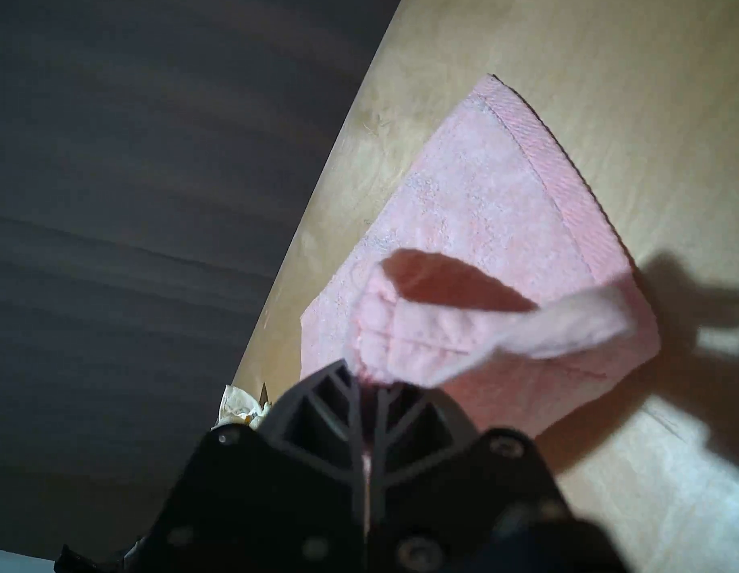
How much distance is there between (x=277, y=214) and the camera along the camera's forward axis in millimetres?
1166

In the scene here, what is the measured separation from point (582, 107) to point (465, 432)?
177mm

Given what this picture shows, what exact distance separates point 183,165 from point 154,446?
1495mm

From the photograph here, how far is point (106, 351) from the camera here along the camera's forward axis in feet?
4.486

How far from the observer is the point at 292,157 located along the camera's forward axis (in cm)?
105.5

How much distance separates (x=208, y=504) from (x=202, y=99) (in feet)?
3.416

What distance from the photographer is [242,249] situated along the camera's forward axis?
1.221 meters

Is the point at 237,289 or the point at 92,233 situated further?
the point at 237,289

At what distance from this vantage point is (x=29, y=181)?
916 millimetres

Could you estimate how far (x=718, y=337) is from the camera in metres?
0.119

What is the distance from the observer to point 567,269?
173mm

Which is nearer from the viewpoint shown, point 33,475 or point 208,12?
point 208,12

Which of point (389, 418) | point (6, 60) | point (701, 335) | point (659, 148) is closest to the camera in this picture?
point (389, 418)

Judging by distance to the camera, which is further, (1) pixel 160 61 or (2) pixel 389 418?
(1) pixel 160 61

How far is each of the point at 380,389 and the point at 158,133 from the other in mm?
1065

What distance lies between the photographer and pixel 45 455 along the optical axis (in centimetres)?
172.5

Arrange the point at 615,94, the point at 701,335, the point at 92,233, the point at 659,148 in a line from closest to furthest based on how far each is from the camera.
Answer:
the point at 701,335 < the point at 659,148 < the point at 615,94 < the point at 92,233

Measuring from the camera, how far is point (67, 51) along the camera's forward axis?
2.416 ft

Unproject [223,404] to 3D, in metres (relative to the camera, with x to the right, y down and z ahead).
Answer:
(-0.208, 0.171, 0.558)

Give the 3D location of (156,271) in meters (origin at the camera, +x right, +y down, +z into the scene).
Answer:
(-0.676, -0.041, 1.200)

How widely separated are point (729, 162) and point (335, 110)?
0.988 m

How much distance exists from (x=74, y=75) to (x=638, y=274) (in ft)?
3.700

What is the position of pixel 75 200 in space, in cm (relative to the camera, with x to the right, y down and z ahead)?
(-81.8, -22.7, 98.6)
